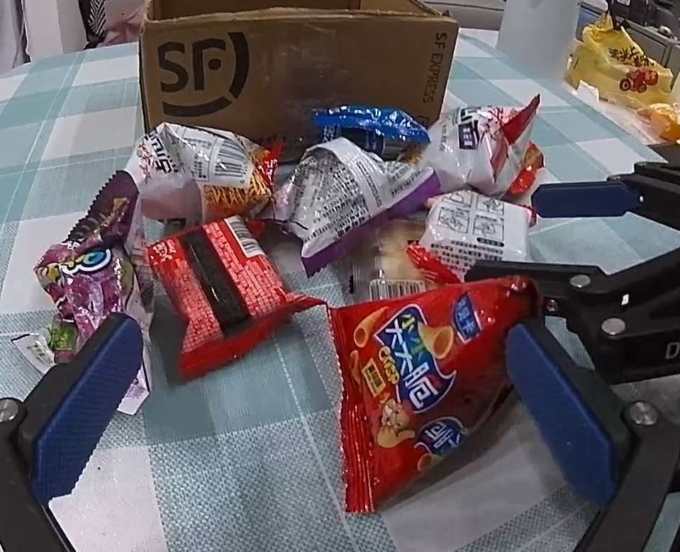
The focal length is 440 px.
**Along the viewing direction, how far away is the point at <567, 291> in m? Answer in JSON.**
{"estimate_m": 0.135}

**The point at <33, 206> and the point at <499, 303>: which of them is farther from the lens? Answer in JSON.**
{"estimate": "point at <33, 206>"}

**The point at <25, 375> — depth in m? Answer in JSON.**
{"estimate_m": 0.162}

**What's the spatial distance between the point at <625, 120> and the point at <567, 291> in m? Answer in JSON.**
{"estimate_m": 0.748}

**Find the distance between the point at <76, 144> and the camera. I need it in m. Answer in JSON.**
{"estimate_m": 0.291}

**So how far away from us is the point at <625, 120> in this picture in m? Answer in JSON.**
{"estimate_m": 0.655}

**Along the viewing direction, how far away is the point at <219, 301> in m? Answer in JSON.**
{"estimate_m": 0.178}

